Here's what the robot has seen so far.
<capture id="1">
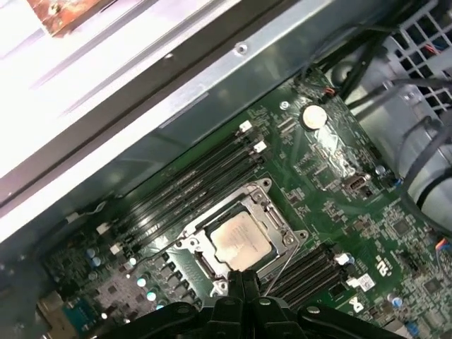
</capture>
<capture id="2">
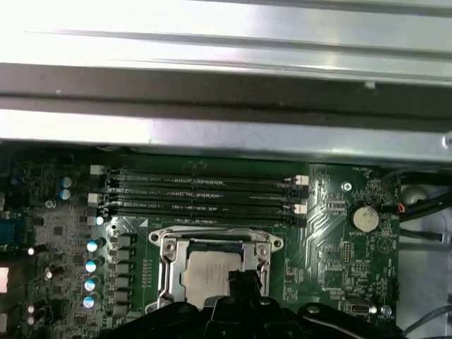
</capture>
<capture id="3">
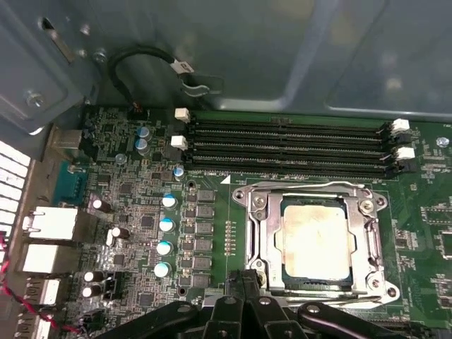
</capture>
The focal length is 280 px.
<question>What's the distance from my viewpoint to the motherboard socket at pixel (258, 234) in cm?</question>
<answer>17.3 cm</answer>
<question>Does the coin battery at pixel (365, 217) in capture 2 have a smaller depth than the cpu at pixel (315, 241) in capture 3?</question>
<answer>No</answer>
